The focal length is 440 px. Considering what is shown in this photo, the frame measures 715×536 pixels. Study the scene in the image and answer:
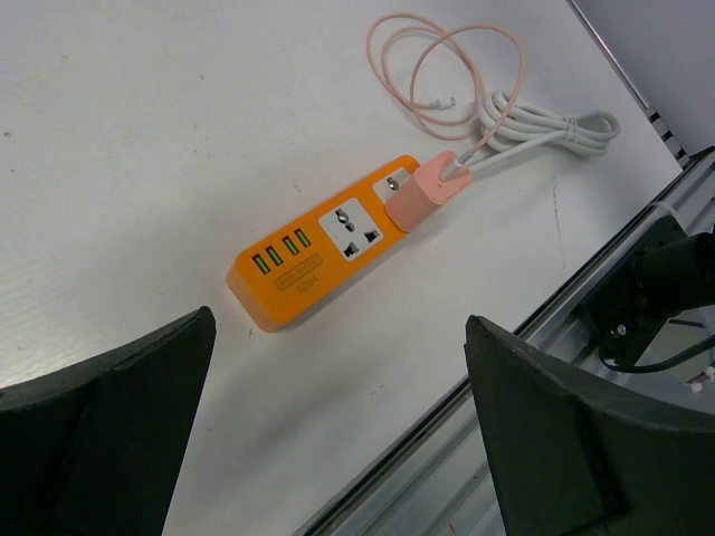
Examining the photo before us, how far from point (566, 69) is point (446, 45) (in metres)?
0.168

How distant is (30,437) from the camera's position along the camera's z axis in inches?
2.60

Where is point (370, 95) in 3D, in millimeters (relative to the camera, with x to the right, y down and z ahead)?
(12, -147, 365)

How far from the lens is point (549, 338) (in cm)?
36.2

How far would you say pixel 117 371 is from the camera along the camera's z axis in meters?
0.091

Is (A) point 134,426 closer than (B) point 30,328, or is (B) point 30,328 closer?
(A) point 134,426

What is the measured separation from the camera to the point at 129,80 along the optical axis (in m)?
0.286

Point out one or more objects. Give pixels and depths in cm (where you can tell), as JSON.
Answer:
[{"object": "bundled white cable", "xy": [547, 123]}, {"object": "pink cable coil", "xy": [447, 78]}, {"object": "pink plug", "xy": [429, 187], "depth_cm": 26.4}, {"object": "orange power strip", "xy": [317, 259], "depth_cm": 26.9}]

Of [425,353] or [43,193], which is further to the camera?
[425,353]

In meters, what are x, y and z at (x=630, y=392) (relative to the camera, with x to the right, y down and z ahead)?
(0.055, 0.024, 0.087)

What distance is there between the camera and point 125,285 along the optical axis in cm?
24.9

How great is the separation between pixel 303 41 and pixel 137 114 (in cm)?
14.9

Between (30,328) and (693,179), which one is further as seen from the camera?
(693,179)

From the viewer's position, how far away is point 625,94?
1.737ft

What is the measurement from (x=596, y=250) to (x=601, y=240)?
1.7cm

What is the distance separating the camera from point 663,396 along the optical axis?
1.315ft

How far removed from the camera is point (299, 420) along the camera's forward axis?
0.871 feet
